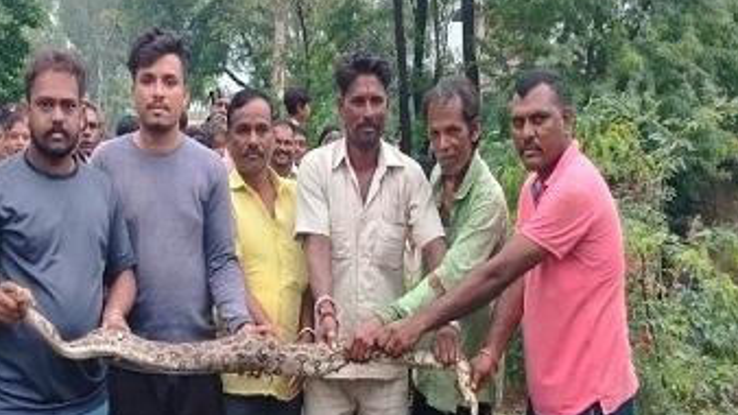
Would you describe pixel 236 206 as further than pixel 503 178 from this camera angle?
No

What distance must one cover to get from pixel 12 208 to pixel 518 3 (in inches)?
490

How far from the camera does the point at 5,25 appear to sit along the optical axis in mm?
19759

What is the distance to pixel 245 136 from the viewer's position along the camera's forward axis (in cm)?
406

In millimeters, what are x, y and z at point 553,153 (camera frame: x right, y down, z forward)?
(566, -164, 3585)

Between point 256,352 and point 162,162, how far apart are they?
696 mm

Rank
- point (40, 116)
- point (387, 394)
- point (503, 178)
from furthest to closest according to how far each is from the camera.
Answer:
point (503, 178) > point (387, 394) > point (40, 116)

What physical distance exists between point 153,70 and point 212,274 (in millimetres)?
686

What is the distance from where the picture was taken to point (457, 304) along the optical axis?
139 inches

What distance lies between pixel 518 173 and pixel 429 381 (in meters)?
1.84

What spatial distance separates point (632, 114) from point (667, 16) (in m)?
10.2

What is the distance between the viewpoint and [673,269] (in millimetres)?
4802

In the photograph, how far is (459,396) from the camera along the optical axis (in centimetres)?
396

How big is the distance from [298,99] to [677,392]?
3.20 metres

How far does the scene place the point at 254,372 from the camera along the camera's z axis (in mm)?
3650

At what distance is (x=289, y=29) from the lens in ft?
94.7

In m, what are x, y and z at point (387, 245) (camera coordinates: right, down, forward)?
(0.06, 0.14, 4.04)

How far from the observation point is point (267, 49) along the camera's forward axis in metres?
31.0

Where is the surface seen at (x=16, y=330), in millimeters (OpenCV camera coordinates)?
(-1021, 357, 3257)

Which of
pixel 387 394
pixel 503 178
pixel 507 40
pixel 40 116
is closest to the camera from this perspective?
pixel 40 116

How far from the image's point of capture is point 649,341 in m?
4.67

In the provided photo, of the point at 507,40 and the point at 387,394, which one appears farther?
the point at 507,40

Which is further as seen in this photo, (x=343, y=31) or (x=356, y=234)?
(x=343, y=31)
